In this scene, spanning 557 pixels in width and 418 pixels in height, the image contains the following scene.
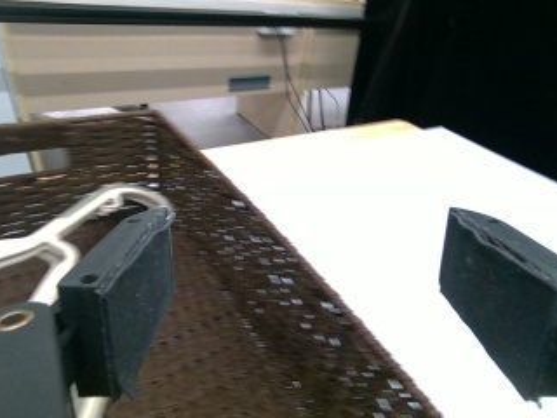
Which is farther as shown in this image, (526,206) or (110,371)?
(526,206)

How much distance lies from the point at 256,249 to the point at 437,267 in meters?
0.251

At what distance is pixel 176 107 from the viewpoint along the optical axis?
7.535 ft

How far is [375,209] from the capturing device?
50.6cm

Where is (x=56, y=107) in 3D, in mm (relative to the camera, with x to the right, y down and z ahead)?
(-796, -365, 1325)

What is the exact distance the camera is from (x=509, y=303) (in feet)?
0.250

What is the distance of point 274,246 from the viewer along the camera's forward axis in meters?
0.240

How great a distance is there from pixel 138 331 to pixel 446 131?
2.693ft

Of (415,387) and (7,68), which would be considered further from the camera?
(7,68)

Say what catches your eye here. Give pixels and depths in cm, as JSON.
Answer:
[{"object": "basket", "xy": [265, 288], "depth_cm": 26.5}]

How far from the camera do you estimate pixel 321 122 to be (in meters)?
2.093

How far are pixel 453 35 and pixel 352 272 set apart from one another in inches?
46.27

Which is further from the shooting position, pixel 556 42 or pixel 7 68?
pixel 7 68

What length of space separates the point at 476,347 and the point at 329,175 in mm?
306

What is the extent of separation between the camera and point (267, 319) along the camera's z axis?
0.909 ft

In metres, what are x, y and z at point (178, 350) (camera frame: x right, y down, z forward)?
(-0.077, 0.110, 0.289)

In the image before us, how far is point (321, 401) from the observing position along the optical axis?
23.7 cm

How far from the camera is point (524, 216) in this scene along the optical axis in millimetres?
537
